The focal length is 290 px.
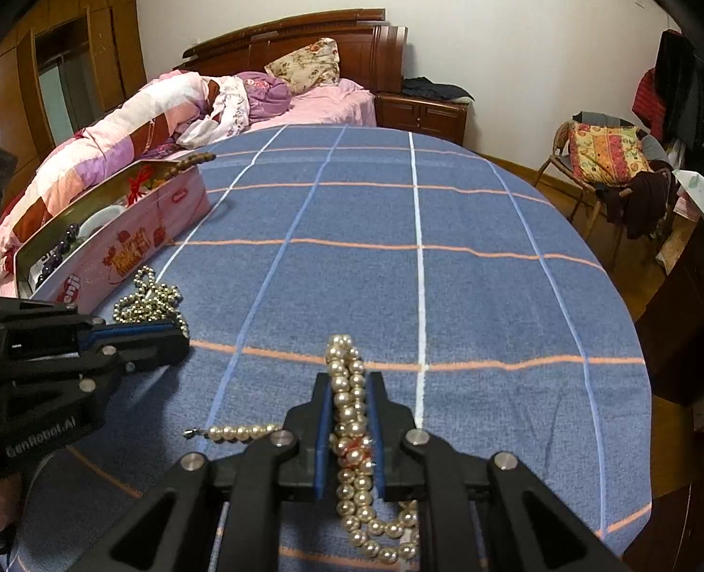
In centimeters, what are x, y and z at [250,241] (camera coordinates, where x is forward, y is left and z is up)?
(20.3, 7.4, 3.4)

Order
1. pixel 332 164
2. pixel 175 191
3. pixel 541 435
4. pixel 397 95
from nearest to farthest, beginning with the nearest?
pixel 541 435 → pixel 175 191 → pixel 332 164 → pixel 397 95

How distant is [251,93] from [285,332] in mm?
1263

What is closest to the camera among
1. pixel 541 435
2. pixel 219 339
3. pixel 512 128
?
pixel 541 435

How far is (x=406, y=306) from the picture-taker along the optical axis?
0.155m

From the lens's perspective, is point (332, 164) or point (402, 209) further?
point (332, 164)

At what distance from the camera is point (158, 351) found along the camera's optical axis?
0.382ft

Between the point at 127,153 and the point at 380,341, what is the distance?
1077 mm

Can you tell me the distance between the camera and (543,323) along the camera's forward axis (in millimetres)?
137

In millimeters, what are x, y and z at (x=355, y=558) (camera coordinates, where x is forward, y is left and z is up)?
(68, -2, -94)

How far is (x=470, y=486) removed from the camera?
58mm

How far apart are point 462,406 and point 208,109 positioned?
4.167ft

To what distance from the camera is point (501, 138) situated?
5.340ft

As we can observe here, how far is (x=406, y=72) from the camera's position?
154.7 centimetres

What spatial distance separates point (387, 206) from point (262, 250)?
0.103m

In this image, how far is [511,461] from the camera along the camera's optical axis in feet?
0.196

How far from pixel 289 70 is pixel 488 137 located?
1346 millimetres

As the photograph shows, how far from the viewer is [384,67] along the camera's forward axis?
136.5 centimetres

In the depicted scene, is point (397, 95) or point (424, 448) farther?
point (397, 95)

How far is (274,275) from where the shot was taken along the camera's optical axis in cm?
17.6

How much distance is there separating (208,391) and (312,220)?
14.3cm

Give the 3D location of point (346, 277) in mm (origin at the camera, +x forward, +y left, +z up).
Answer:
(172, 3, 5)

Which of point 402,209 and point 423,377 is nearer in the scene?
point 423,377
